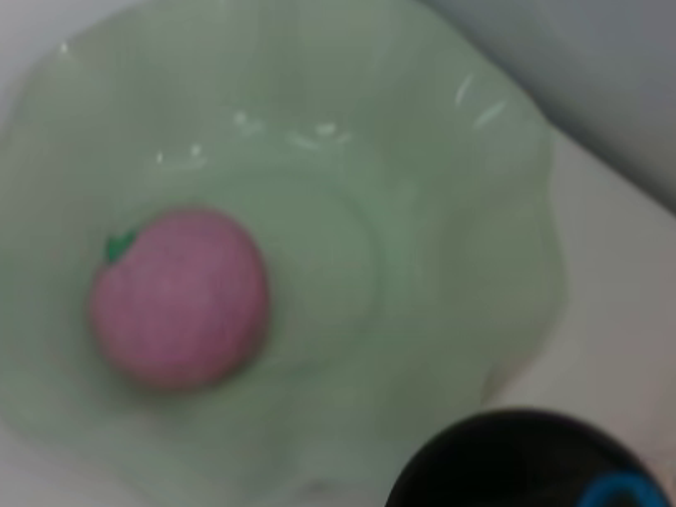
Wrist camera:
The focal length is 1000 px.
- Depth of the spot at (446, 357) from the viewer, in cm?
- 37.9cm
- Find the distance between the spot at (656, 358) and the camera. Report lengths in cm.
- 39.3cm
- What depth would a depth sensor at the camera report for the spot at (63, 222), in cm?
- 38.2cm
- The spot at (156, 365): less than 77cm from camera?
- Yes
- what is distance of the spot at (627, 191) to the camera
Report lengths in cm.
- 42.2cm
